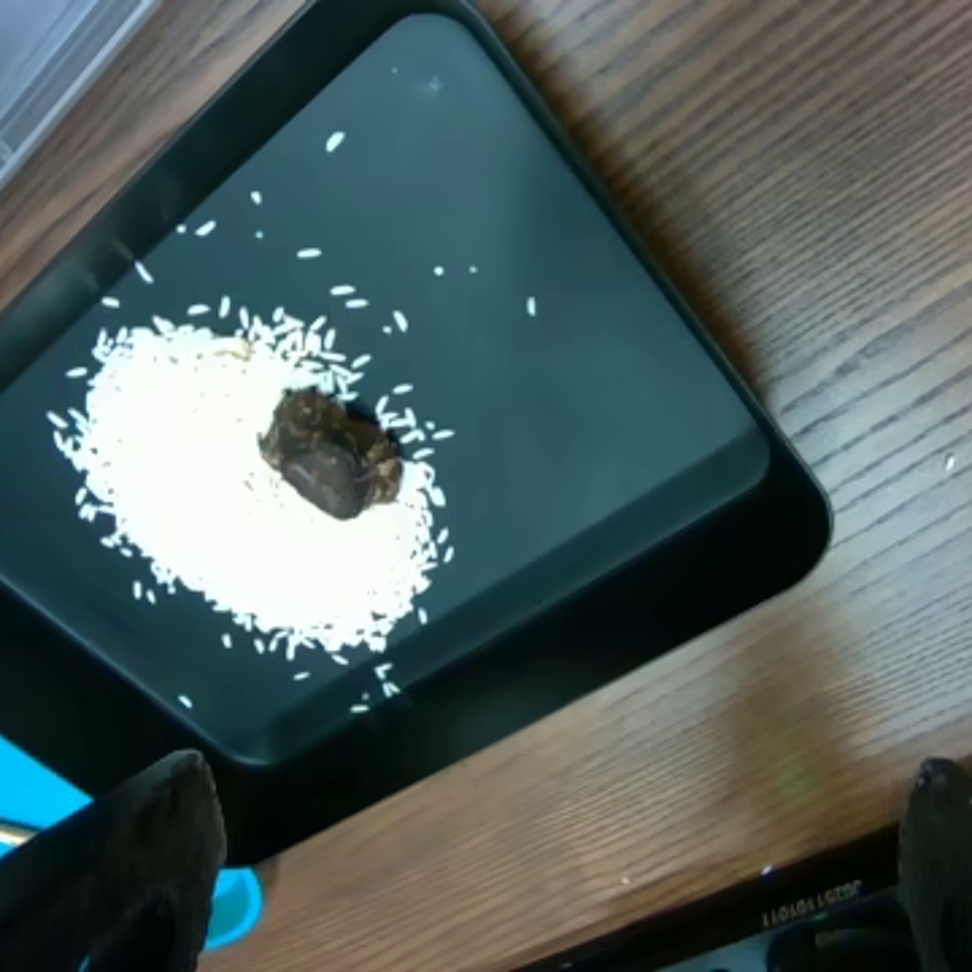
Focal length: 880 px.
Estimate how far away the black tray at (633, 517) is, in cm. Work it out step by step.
Physical span ~ 20.0 cm
Edge pixels: (76, 239), (547, 711)
Span in pixels = sqrt((547 - 76)**2 + (711 - 239)**2) = 667 px
Depth = focal length * physical span / span in pixels = 880 * 20.0 / 667 = 26.4 cm
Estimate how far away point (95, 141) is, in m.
0.233
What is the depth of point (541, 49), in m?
0.217
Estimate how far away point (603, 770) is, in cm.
35.2
